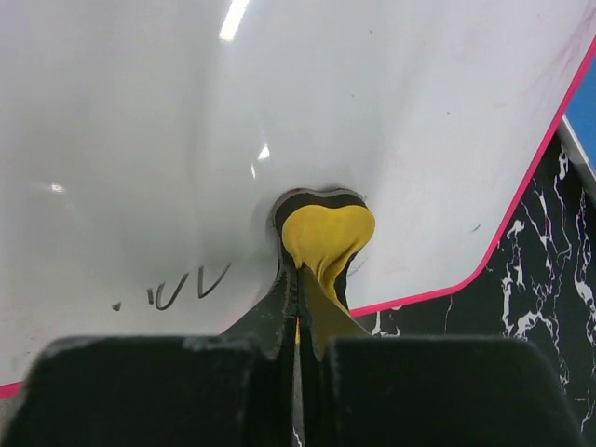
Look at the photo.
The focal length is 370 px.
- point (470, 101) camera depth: 6.6 inches.
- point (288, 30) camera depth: 4.5 inches.
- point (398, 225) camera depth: 7.5 inches.
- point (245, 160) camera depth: 5.1 inches.
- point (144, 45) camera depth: 3.9 inches.
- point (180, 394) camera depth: 1.2 inches.
